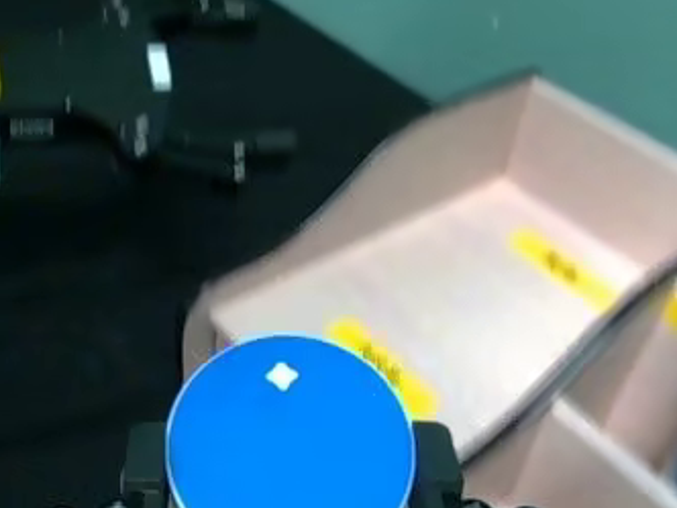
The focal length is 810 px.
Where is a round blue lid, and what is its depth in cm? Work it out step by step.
Location: (290, 445)
Endpoints: (168, 452), (412, 452)
Size in pixels = 412 - 168 = 244 px
Real size ~ 4.4 cm
Depth = focal length * real size / size in pixels = 810 * 4.4 / 244 = 14.6 cm
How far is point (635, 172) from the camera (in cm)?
32.9
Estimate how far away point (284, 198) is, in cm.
50.4
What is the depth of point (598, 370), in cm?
26.9
